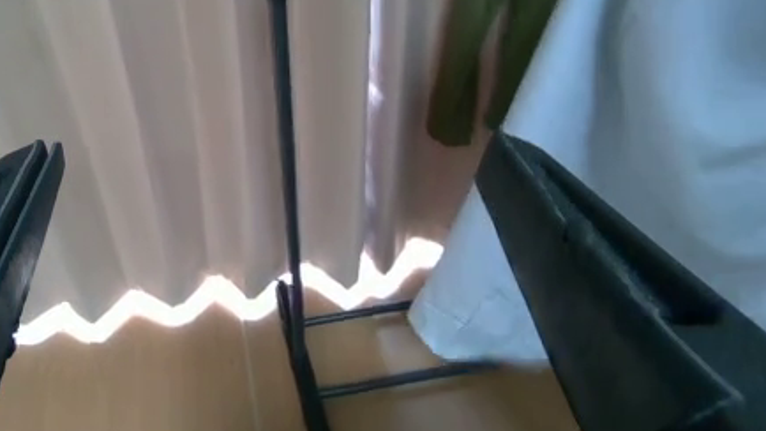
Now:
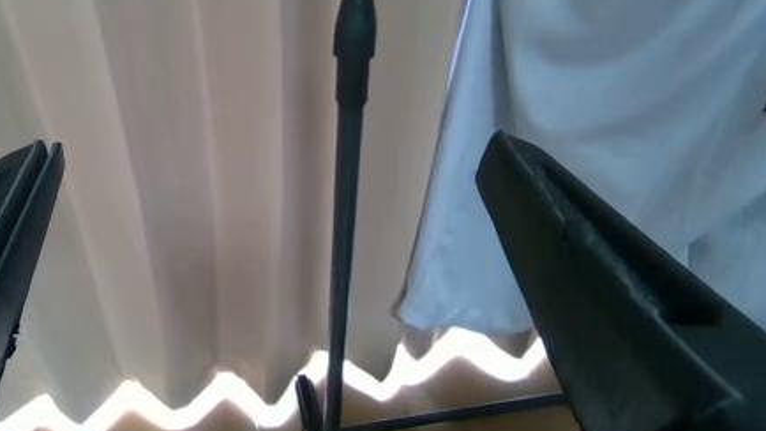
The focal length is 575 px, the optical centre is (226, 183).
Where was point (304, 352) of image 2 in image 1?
[279, 255]
